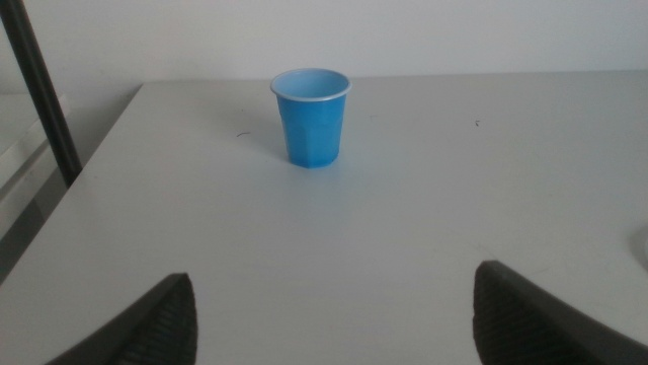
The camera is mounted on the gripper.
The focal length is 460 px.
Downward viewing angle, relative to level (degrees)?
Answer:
34 deg
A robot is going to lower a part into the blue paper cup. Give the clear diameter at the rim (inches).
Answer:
2.4 in
